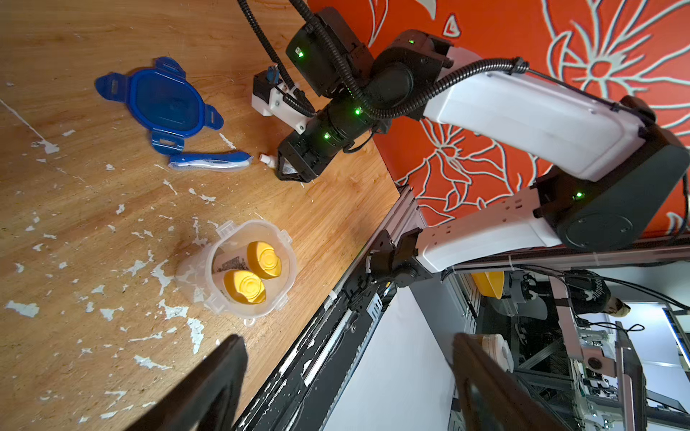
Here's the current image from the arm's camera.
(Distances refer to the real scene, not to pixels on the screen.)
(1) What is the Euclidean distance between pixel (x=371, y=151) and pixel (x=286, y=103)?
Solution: Looks like 34.8 cm.
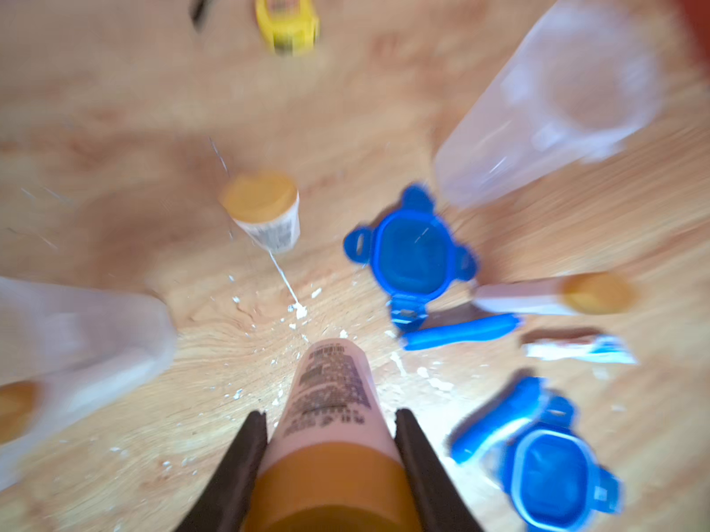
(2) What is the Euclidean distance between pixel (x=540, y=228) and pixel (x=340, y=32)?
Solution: Looks like 28.5 cm.
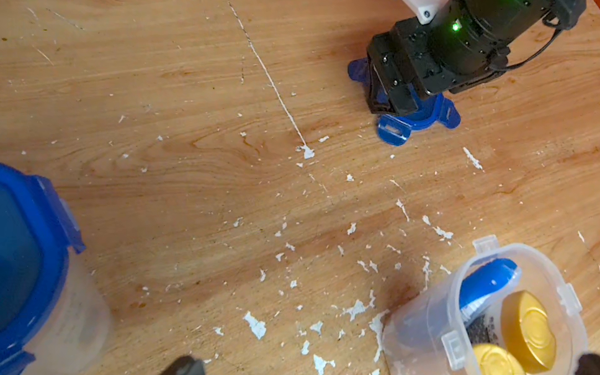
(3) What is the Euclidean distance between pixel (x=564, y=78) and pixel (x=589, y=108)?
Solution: Looks like 4.9 cm.
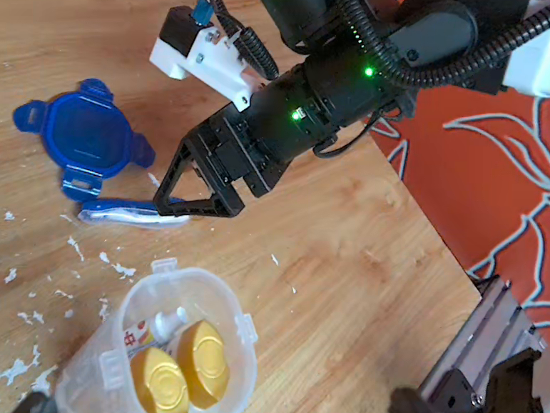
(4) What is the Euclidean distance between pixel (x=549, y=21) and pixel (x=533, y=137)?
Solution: Looks like 46.9 cm.
